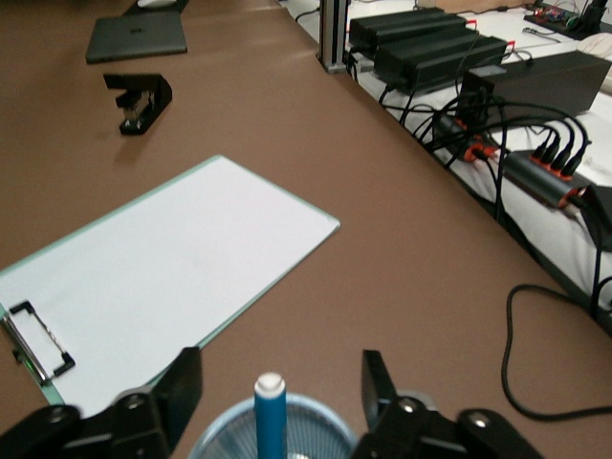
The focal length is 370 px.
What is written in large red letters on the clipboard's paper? Nothing is written in large red letters there, as the paper on the clipboard looks blank.
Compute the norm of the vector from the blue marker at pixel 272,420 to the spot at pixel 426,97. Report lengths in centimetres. around 65.1 centimetres
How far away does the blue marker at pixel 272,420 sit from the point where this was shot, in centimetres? around 17.6 centimetres
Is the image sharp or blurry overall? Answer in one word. Blurry
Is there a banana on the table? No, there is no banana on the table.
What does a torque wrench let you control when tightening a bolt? How much torque is applied
